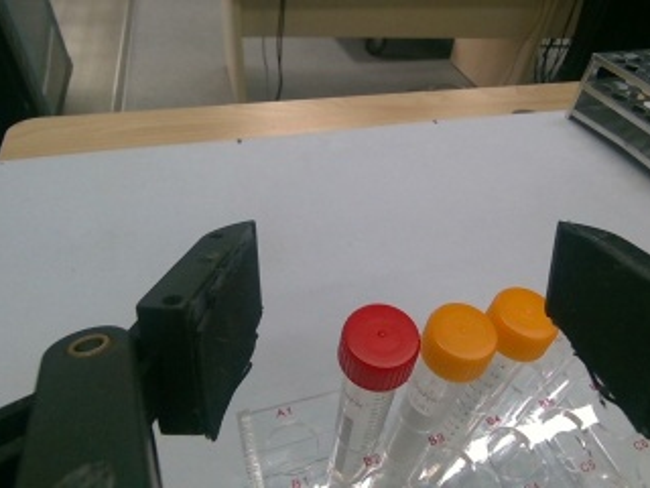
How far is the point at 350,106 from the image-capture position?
502mm

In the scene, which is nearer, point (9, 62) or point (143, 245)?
point (143, 245)

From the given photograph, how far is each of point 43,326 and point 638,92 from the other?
53.8cm

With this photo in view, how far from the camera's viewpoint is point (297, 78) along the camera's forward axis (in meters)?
2.030

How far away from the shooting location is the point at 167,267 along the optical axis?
0.959 feet

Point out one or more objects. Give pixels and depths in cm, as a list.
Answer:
- orange-capped tube (458,346): 11.9 cm
- red-capped tube (376,350): 11.1 cm

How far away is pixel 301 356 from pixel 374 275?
0.078 meters

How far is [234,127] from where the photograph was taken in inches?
17.88

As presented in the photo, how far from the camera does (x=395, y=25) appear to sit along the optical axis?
1529 millimetres

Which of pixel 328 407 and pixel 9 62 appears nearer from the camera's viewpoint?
pixel 328 407

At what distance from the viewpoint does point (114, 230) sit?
314 mm

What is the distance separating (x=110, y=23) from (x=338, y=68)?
48.18 inches

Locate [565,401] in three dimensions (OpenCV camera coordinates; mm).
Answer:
(136, 89, 238)

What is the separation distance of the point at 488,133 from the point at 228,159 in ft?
0.854

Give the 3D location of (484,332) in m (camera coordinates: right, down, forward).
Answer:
(0.046, 0.025, 0.123)

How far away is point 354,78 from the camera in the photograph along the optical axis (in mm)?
2073

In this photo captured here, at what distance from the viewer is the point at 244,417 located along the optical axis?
0.226m

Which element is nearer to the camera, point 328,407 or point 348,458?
point 348,458
